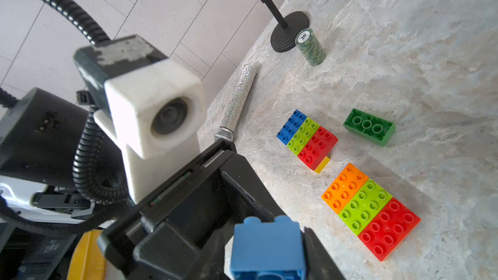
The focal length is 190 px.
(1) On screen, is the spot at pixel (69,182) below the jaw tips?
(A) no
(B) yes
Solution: (A) no
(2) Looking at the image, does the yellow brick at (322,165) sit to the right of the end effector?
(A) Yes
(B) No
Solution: (A) Yes
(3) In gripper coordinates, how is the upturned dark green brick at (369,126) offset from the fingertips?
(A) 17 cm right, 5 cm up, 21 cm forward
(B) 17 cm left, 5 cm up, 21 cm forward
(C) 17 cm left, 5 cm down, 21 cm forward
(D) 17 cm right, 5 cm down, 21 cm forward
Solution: (D) 17 cm right, 5 cm down, 21 cm forward
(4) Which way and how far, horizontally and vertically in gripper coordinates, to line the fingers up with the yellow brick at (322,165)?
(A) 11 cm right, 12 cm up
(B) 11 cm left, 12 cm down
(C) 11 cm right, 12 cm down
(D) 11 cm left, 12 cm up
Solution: (C) 11 cm right, 12 cm down
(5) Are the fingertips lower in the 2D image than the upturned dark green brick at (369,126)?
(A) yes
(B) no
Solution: (A) yes
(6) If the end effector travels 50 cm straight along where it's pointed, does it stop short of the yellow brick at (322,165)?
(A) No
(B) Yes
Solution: (A) No
